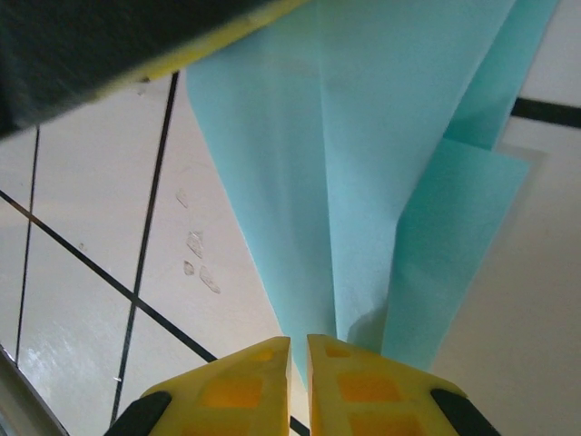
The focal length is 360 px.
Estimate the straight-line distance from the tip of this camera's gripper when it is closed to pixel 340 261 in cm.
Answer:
2.7

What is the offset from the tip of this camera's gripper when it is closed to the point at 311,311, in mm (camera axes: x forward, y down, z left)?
(10, -9, -4)

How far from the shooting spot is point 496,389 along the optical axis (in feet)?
0.26

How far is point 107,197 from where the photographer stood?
15.5 cm

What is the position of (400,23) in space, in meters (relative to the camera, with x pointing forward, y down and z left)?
(0.082, -0.046, -0.026)

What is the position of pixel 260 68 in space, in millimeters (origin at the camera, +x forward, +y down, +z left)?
(106, -46, 9)

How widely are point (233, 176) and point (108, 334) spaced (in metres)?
0.10

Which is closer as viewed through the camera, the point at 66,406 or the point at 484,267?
the point at 484,267

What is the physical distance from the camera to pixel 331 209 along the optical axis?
0.10m

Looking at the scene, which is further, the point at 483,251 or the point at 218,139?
the point at 218,139

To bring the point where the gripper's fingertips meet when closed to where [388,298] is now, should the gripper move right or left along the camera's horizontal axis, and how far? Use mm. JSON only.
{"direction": "right", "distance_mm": 23}

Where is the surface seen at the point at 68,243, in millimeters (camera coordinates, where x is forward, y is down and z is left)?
(177, 11, 110)

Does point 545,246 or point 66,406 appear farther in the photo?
point 66,406

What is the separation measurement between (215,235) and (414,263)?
0.216 ft

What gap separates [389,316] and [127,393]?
12.8cm

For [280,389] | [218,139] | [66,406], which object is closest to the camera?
[280,389]

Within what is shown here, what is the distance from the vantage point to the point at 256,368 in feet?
0.24

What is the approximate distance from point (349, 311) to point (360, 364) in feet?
0.08

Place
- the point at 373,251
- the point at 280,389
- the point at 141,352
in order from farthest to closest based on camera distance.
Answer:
the point at 141,352, the point at 373,251, the point at 280,389

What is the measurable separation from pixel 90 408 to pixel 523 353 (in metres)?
0.19

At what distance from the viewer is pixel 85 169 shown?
0.535ft

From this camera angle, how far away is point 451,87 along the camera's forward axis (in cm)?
7.8

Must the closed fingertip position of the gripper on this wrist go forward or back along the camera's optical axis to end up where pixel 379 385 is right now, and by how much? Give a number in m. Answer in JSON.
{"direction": "back", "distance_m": 0.023}

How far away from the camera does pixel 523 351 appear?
0.247 ft

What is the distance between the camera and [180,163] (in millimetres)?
129

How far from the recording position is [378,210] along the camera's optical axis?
0.294 feet

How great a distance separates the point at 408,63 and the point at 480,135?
0.078 feet
